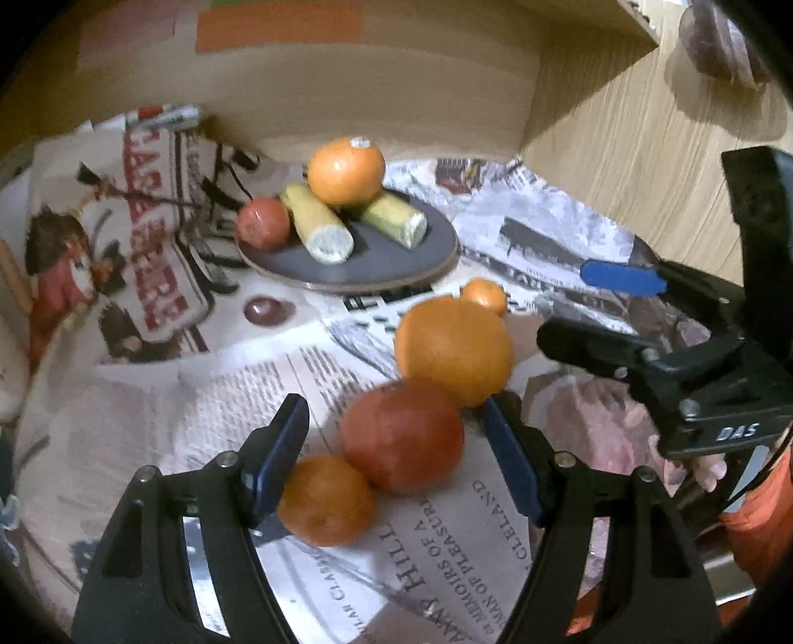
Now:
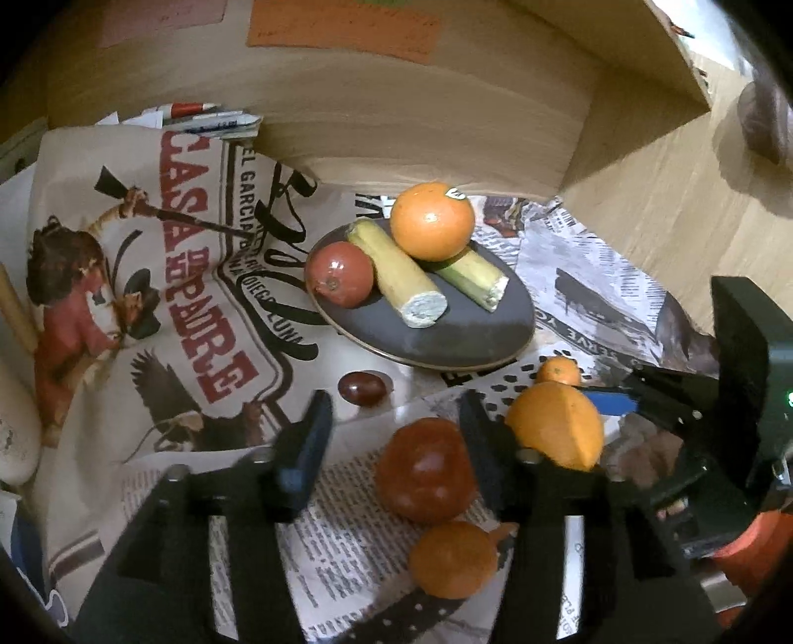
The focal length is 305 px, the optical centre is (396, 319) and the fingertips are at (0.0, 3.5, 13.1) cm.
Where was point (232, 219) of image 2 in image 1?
[182, 193]
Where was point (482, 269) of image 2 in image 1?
[396, 209]
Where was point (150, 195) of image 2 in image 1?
[118, 181]
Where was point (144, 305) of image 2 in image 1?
[114, 268]
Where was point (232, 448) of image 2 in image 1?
[156, 360]
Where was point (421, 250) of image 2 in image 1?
[331, 197]
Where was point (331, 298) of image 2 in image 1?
[252, 244]
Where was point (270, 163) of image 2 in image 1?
[212, 145]
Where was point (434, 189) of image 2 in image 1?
[341, 142]
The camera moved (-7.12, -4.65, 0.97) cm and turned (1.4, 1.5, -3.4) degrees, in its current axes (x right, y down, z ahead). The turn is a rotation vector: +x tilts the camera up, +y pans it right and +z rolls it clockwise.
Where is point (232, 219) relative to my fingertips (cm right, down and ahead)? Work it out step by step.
Same point in image 1: (182, 193)
Lens distortion: too large to triangulate
Depth by eye ≈ 20.4 cm
Right of the camera ≈ -12.8 cm
Down from the camera ≈ -7.8 cm
From the fingertips = (right, down, depth) - fingertips = (-12.8, -7.8, 20.4) - (0.0, 3.5, 13.1) = (-12.8, -11.3, 7.3) cm
Would the fingertips close on that exact spot? no
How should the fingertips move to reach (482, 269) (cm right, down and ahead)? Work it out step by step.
Same point in image 1: (396, 209)
Lens distortion: small
Corrected for the turn = (396, 209) rotated by (-1.4, -1.5, 3.4) degrees = (394, 217)
Disparity in x = 394 - 482 = -88 px
Pixels from centre = 394 - 396 = -2 px
Depth = (focal length * move right - pixels from centre * move ahead) / disparity = (305 * (-7.12) - (-2) * 0.97) / (-88) = (-2171.6 - (-1.94)) / (-88) = -2169.66 / (-88) = 24.7 cm
Right of the camera ≈ 7.2 cm
Down from the camera ≈ -4.1 cm
From the fingertips = (right, down, depth) - fingertips = (7.2, -4.1, 24.7) - (0.0, 3.5, 13.1) = (7.2, -7.6, 11.6) cm
Would the fingertips close on that exact spot? no
